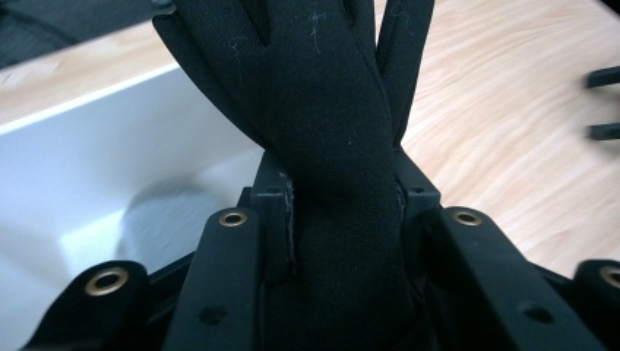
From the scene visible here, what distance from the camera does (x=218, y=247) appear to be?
0.219 ft

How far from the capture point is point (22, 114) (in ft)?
1.091

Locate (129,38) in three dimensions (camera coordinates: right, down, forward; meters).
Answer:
(-0.221, -0.168, 0.385)

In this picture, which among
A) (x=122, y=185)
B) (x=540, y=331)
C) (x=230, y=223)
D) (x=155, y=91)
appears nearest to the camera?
(x=540, y=331)

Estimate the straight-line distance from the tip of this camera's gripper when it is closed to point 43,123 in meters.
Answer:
0.198

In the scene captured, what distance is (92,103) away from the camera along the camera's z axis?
0.204 m

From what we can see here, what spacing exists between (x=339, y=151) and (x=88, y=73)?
394 millimetres

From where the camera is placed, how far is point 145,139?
0.253 m

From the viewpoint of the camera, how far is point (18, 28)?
383mm

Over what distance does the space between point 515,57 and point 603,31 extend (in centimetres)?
16.7

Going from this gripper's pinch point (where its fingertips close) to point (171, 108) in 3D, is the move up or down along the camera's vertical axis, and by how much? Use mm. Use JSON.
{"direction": "up", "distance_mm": 46}

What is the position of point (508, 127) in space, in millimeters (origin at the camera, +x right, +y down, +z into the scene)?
(241, -58, 385)

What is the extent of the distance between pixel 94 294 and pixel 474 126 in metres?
0.409

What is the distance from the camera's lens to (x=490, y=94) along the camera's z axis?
403mm

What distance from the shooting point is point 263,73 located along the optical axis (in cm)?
9.2

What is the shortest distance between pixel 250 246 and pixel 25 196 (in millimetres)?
262

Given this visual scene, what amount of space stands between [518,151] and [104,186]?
0.436 metres

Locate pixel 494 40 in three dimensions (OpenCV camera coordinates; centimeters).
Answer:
(25.9, -19.0, 44.2)

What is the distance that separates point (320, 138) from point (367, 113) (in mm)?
15

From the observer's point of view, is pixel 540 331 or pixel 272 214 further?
pixel 272 214

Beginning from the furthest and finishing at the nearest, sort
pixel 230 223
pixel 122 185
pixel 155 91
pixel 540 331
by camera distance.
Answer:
pixel 122 185 > pixel 155 91 > pixel 230 223 > pixel 540 331

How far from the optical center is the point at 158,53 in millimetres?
380

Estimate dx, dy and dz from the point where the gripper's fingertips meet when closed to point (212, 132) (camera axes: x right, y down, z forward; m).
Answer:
(-0.093, -0.035, 0.178)

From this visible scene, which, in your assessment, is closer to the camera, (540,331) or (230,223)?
(540,331)

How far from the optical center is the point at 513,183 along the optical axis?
1.165 feet

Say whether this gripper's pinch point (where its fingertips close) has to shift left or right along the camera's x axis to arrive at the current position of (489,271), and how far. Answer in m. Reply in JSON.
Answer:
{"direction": "right", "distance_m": 0.029}
